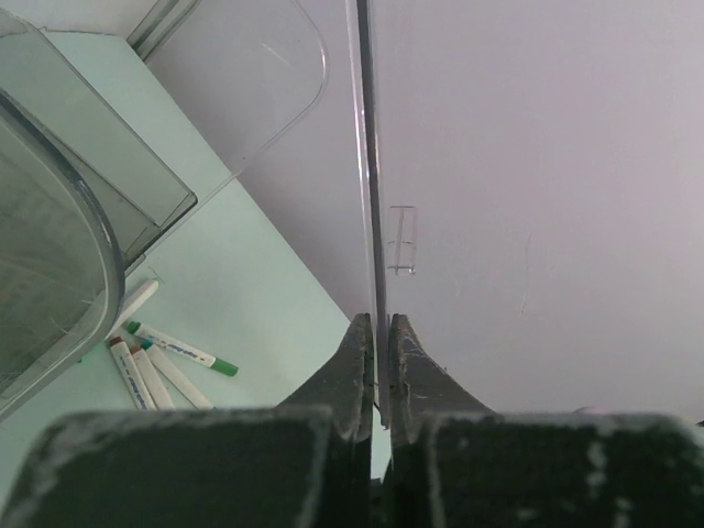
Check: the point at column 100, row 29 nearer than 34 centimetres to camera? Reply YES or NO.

NO

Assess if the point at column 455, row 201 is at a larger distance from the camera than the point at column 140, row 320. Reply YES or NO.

YES

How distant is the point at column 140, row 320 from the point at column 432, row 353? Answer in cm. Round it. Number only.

49

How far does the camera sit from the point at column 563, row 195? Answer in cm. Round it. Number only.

64

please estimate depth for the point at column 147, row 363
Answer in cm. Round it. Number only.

46

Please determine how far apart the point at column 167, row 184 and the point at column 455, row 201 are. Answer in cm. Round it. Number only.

43

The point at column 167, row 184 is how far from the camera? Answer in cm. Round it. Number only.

38

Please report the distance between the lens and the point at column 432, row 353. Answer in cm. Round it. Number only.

81

